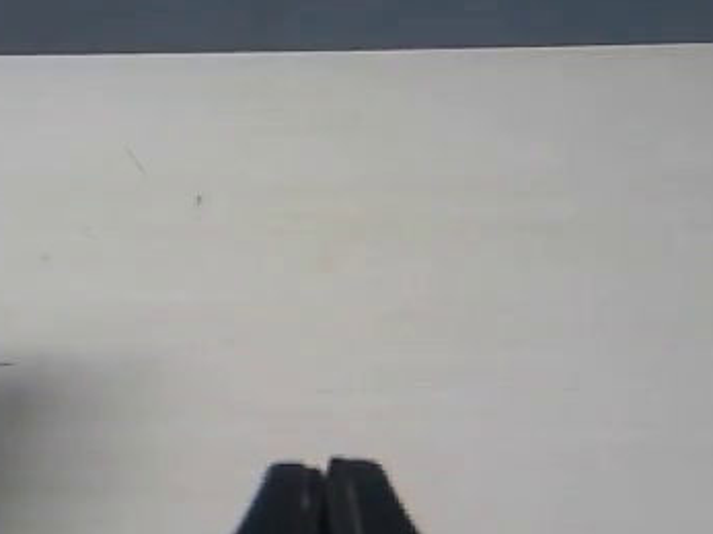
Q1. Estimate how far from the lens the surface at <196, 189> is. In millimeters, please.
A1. 514 millimeters

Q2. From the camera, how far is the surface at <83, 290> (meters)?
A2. 0.447 meters

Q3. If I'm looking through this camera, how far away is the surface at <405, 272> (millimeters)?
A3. 456 millimeters

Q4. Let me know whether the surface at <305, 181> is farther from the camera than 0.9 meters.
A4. No

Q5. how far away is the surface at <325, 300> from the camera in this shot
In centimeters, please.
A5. 44.0 centimeters

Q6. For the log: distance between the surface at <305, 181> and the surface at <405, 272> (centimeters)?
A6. 9.2 centimeters

